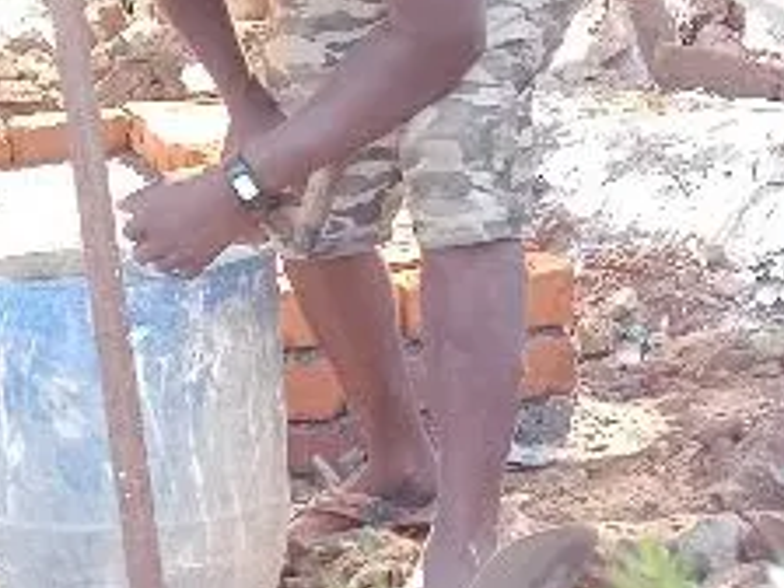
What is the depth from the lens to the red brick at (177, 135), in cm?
458.0
